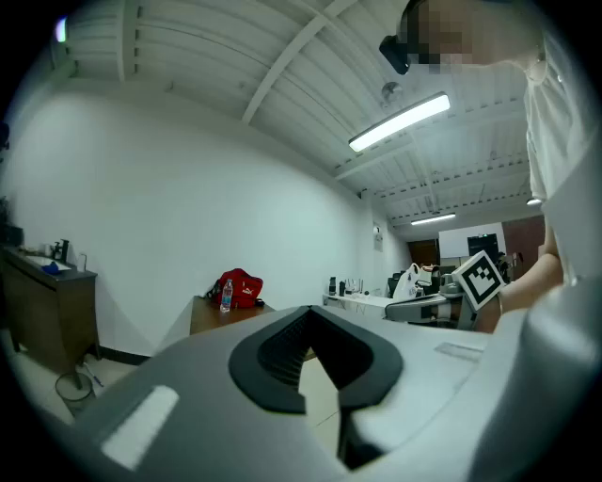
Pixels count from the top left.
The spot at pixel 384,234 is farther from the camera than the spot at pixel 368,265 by 0.52 m.
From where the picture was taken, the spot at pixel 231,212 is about 1.23 m away.
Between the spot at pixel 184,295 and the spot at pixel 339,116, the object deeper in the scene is the spot at pixel 339,116.
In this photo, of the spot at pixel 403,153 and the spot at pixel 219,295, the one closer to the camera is the spot at pixel 219,295.
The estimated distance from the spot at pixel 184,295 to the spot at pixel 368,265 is 2.66 m.
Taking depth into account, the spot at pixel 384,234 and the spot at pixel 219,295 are 3.26 m apart.
